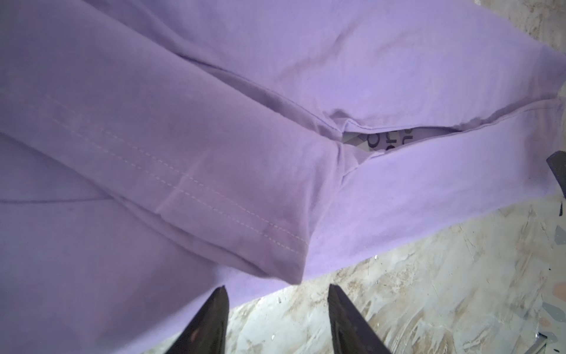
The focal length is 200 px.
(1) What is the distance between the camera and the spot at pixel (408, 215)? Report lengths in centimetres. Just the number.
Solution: 19.0
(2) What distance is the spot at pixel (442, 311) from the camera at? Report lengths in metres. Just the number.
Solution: 0.245
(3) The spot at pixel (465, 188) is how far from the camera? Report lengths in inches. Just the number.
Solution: 9.0
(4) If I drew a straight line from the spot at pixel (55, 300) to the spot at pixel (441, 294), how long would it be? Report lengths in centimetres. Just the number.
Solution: 34.2
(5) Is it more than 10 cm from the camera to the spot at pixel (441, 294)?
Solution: yep
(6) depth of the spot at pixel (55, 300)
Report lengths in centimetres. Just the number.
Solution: 9.1
